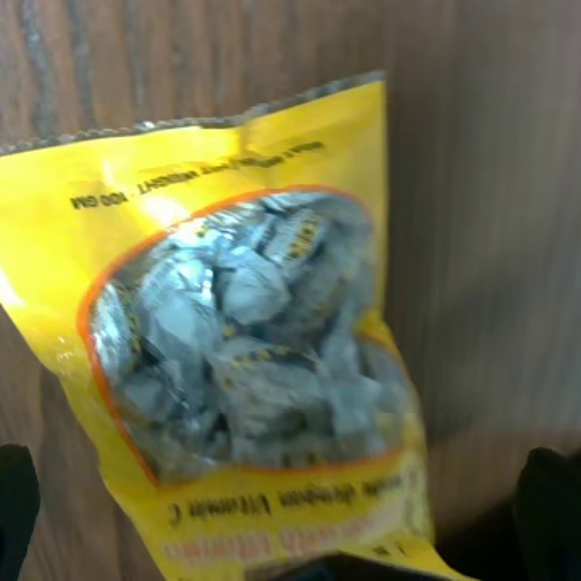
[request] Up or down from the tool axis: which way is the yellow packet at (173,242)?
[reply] Up.
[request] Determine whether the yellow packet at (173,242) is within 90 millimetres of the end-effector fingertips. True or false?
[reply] True.
